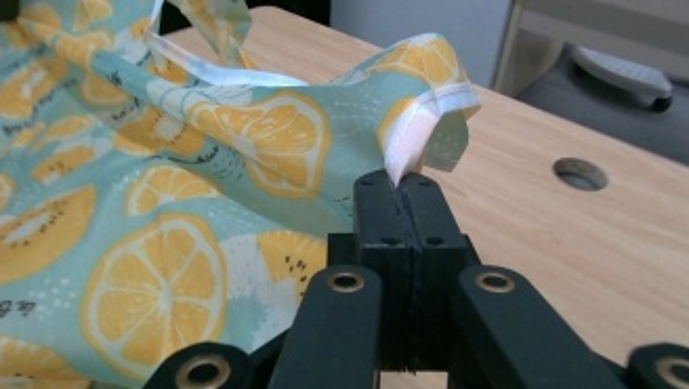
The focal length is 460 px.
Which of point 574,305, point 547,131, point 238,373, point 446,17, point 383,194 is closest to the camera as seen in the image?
point 238,373

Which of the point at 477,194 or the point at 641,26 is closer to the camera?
the point at 477,194

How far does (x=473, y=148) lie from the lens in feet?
1.465

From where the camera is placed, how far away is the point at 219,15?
26.3 cm

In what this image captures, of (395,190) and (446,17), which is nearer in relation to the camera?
(395,190)

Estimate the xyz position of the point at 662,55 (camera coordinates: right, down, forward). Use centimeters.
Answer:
(85.3, -37.1, 118.6)

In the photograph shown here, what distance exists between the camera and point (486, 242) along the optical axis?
1.159ft

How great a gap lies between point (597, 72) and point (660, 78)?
0.205 metres

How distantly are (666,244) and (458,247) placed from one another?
36.1 cm

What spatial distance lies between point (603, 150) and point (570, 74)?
61.66 inches

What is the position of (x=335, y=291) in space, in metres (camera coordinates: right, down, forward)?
(-0.001, 0.015, 0.070)

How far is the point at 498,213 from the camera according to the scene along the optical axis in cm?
37.8

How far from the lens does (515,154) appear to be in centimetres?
44.0

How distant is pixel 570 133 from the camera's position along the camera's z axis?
47.3 centimetres

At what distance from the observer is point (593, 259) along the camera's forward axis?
0.341m

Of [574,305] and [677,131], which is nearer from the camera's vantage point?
[574,305]

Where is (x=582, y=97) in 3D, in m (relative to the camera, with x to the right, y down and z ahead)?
(0.886, -0.359, 1.661)

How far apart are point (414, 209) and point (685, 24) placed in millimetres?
1398

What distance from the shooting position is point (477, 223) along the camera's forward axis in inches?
14.52

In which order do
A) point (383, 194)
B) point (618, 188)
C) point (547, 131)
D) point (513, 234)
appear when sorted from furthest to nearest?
point (547, 131)
point (618, 188)
point (513, 234)
point (383, 194)

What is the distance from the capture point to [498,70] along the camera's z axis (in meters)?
1.483

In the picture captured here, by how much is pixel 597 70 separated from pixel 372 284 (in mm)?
1907

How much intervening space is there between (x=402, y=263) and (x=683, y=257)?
36.4cm
